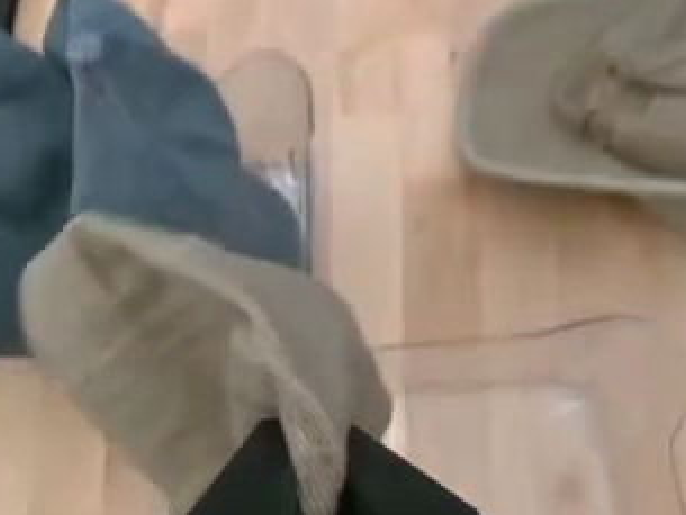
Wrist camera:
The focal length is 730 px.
Is the point at <628, 232> nearer the camera than the point at <140, 194> is? Answer in JSON.
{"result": false}
how far away is the point at <351, 282> from the camera in this shot
Give it in cm. Answer in JSON.
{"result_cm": 47.4}
Say the depth of the point at <480, 486>. Give it in cm. Answer in JSON.
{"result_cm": 42.7}
At what distance from the camera does the point at <19, 491> appear, in cm? Answer in JSON.
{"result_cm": 42.9}
How long would a straight line from the point at <480, 486> to the point at <628, 232> be, in cm? Answer in JSON.
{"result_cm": 18.2}
